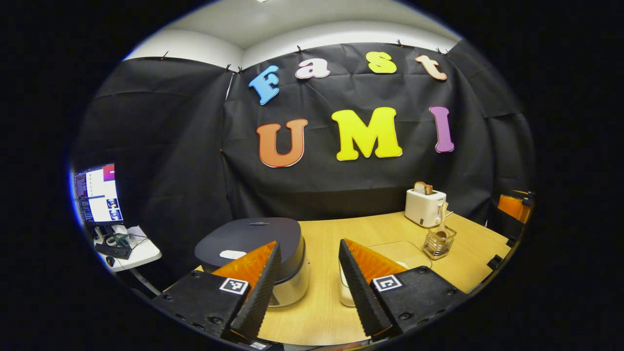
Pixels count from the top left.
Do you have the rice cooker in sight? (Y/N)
Y
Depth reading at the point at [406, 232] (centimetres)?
48.1 centimetres
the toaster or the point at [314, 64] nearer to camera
the toaster
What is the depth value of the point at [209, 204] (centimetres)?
78.0 centimetres
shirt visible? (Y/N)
N
